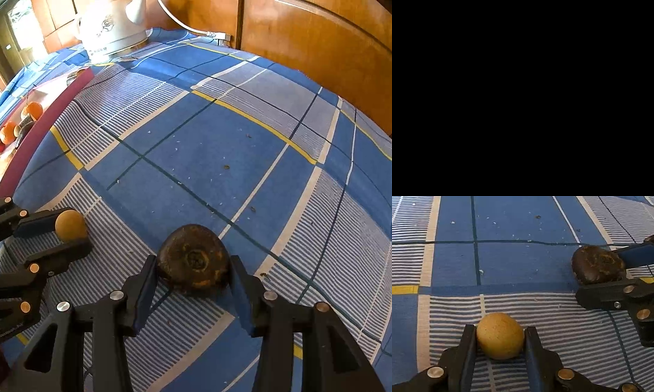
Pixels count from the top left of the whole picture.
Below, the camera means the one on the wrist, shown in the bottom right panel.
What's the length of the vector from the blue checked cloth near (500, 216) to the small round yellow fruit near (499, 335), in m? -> 0.128 metres.
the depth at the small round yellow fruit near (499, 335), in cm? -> 10.4 centimetres.
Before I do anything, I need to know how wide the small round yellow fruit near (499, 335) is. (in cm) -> 2.5 centimetres.
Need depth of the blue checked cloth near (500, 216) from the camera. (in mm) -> 198 millimetres.
